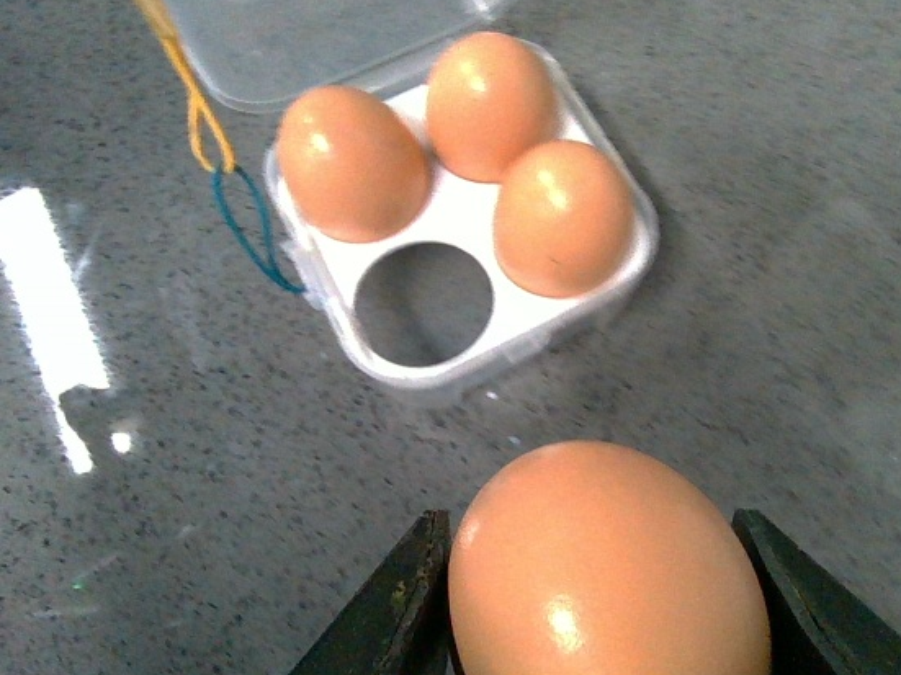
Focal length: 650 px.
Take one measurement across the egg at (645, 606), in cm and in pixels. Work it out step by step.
Real span ≈ 3.9 cm
Endpoints: (450, 606), (764, 606)
Apparent span = 764 - 450 = 314 px
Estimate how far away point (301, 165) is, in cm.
17.9
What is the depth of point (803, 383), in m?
0.217
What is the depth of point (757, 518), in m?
0.095
